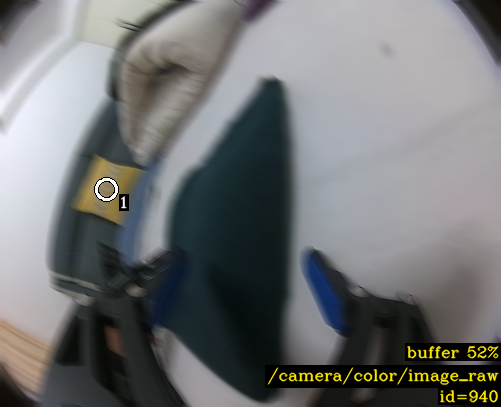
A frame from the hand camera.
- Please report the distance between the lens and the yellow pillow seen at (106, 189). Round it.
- Roughly 113 centimetres.
